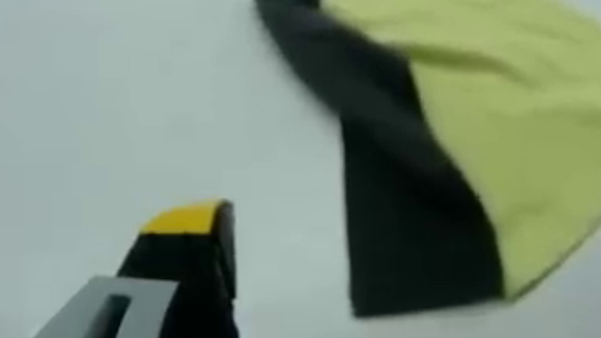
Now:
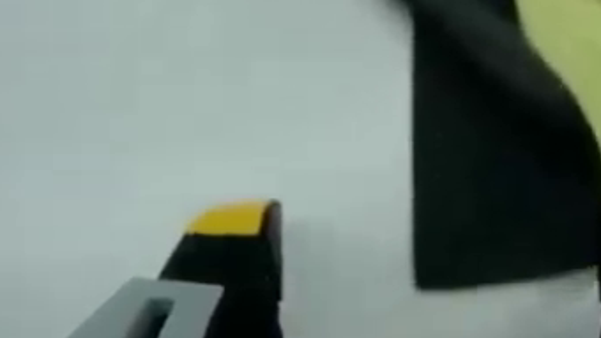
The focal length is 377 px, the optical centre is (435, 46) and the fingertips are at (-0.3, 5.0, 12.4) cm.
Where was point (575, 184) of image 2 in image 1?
[468, 238]
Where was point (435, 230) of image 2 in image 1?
[364, 278]
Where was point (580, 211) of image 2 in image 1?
[474, 257]
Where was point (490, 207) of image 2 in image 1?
[404, 260]
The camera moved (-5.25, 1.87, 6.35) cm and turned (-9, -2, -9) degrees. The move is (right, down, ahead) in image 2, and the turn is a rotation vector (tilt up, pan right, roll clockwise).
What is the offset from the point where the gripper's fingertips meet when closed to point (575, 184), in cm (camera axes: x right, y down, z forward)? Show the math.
Same point in image 1: (468, 238)
Lens distortion: too large to triangulate
Depth ≈ 15.6 cm
Right of the camera ≈ 6.4 cm
Down from the camera ≈ 6.3 cm
Offset = (right, down, depth) - fingertips = (6.4, 6.3, 15.6) - (-0.3, 5.0, 12.4) = (6.7, 1.3, 3.2) cm
If I closed now, would that point be between the fingertips? no
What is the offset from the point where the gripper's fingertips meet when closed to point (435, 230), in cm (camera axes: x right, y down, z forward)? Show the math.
Same point in image 1: (364, 278)
Lens distortion: too large to triangulate
Depth ≈ 13.7 cm
Right of the camera ≈ 0.0 cm
Down from the camera ≈ 7.3 cm
Offset = (right, down, depth) - fingertips = (0.0, 7.3, 13.7) - (-0.3, 5.0, 12.4) = (0.3, 2.3, 1.3) cm
If I closed now, would that point be between the fingertips? no
